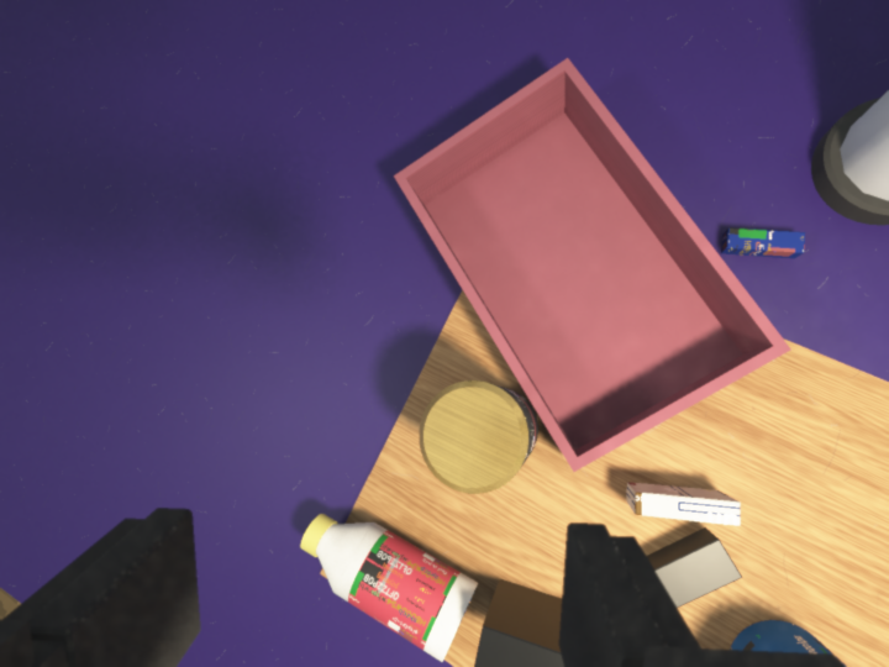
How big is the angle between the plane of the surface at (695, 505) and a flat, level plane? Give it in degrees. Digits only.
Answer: 2
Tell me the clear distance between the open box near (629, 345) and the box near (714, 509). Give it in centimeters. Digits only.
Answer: 3.2
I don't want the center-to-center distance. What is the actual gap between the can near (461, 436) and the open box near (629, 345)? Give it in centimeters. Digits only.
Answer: 0.5
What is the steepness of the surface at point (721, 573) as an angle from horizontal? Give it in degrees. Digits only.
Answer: 0
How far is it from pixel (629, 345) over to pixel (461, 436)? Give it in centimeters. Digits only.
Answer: 17.2
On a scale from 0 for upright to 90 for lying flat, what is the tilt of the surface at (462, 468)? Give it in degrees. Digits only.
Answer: 90
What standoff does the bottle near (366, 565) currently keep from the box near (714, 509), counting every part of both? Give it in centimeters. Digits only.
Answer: 12.5
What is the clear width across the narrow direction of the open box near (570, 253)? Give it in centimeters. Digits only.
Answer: 14.1
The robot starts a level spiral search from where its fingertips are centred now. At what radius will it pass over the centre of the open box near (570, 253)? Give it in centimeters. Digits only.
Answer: 14.4
